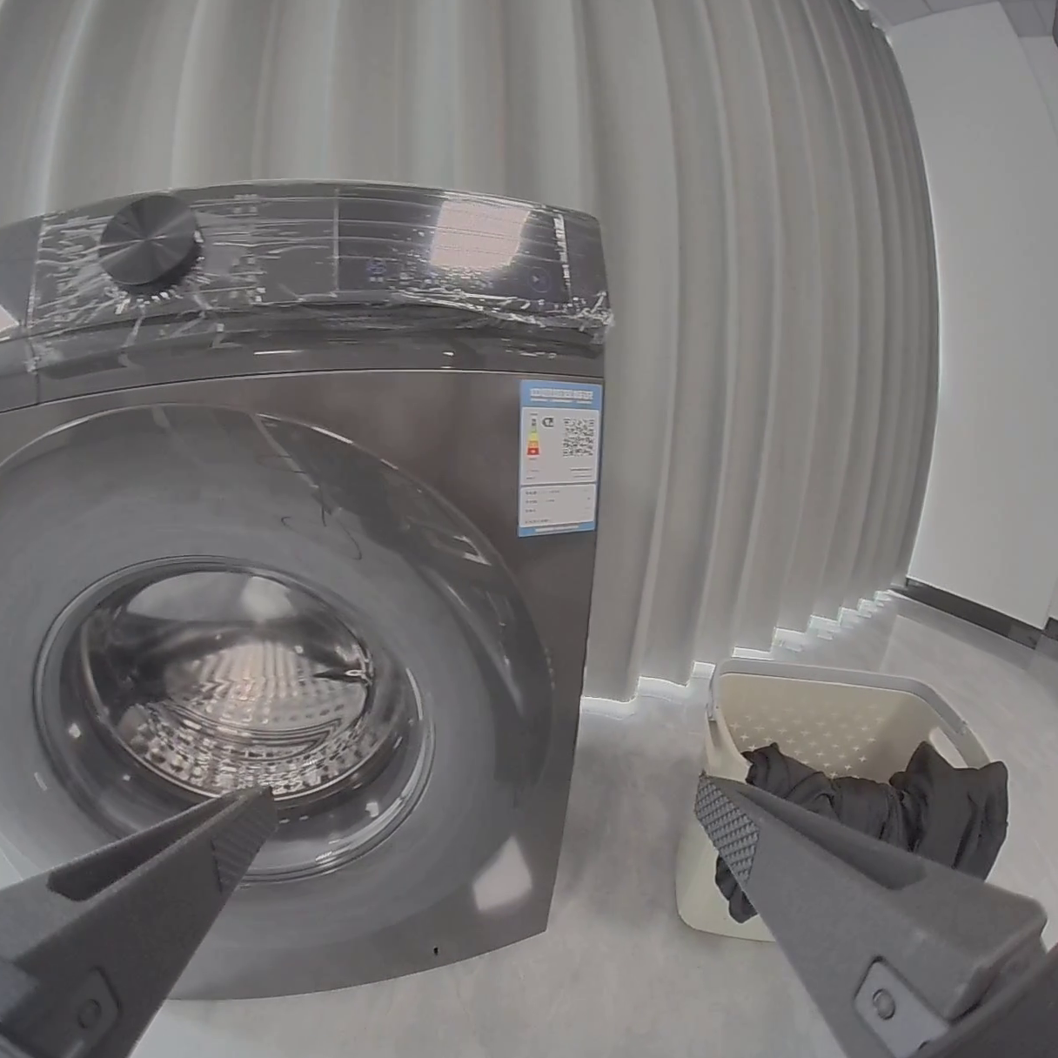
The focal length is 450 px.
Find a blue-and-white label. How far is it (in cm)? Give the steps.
Position in the image: (559, 411)
Edges: (558, 532), (561, 382)
Size in pixels = √((561 − 558)² + (532 − 382)²) = 150 px
Actual size ≈ 10.8 cm
Depth = focal length × actual size / size in pixels = 450 × 10.8 / 150 = 32.4 cm
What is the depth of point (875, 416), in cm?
116.1
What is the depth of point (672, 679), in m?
1.120
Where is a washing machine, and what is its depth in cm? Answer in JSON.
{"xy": [224, 486], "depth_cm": 22.3}
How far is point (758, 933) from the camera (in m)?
0.467
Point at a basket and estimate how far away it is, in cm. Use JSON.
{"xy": [850, 723], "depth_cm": 56.4}
